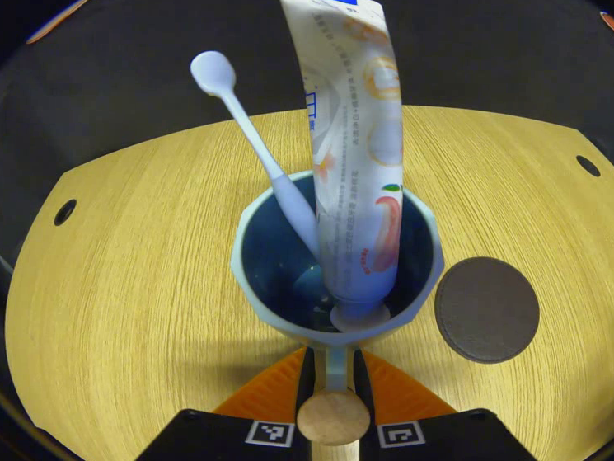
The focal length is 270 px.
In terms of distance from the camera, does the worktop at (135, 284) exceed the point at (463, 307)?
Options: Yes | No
Yes
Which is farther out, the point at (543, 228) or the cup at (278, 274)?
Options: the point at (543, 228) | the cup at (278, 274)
the point at (543, 228)
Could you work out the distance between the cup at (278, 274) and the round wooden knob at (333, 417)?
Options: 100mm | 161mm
100mm
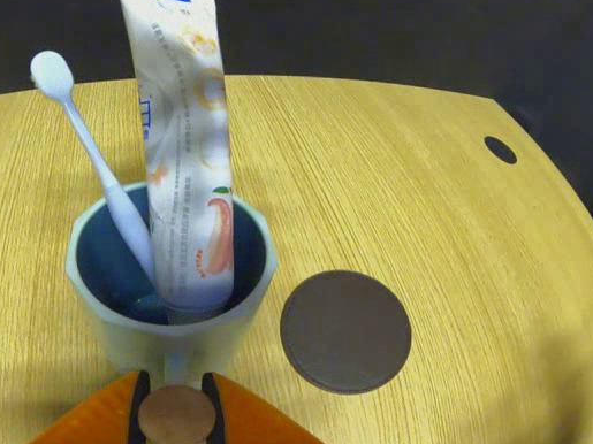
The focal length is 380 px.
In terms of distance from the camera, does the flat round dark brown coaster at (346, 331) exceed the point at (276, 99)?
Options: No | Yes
No
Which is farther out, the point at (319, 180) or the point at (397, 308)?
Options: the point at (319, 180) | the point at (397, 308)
the point at (319, 180)
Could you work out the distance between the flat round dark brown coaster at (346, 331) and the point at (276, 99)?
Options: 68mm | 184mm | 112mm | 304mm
304mm
